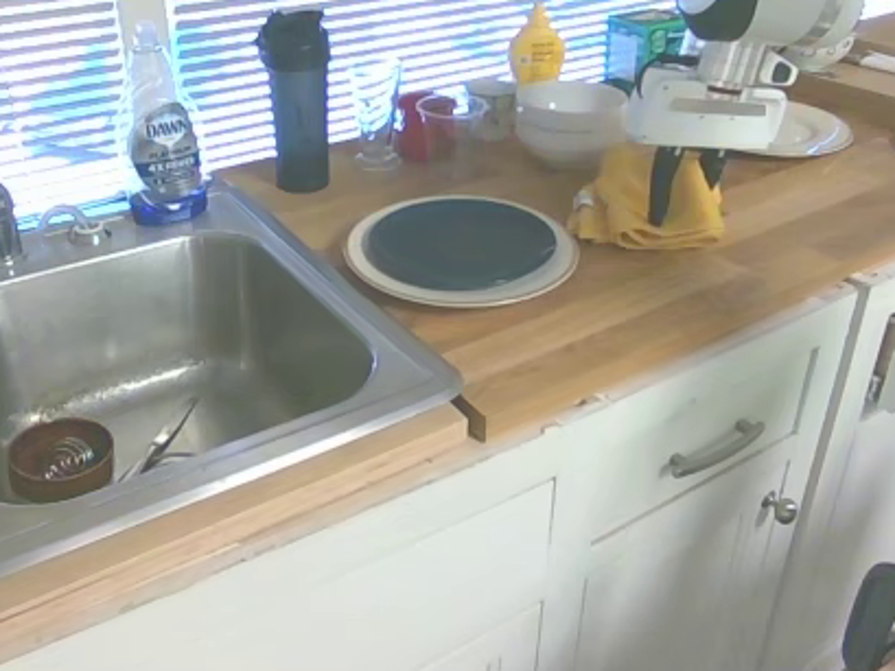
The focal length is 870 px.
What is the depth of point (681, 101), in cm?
92.5
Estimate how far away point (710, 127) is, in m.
0.95
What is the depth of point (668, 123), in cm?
92.7
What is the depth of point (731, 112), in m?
0.95
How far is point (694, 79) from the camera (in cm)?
91.9
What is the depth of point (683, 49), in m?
0.94
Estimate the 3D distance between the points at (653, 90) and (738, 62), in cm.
9.1
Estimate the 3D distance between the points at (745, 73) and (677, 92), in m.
0.07
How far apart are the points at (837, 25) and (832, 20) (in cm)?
0.8
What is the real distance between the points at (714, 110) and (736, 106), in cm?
3.0
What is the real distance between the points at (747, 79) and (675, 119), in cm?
8.1
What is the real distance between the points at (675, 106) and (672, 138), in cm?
3.6
